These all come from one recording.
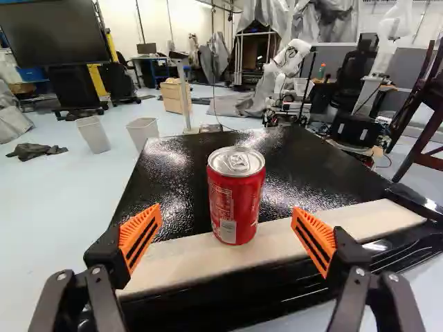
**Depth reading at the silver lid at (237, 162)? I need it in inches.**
About 6.0 inches

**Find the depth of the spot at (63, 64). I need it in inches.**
About 103.2 inches

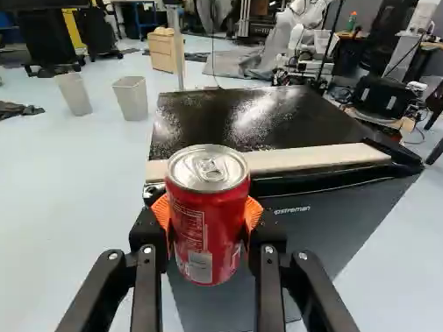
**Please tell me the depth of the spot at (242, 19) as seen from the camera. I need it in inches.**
About 201.3 inches

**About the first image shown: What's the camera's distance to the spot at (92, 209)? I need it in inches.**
About 52.0 inches

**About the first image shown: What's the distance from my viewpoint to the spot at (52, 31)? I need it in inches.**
About 93.6 inches

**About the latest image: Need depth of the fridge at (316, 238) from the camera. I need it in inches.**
About 17.6 inches

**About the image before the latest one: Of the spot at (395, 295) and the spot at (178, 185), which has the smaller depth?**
The spot at (395, 295)

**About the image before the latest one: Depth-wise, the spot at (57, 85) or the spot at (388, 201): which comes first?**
The spot at (388, 201)

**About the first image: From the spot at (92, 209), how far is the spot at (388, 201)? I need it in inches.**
About 68.3 inches

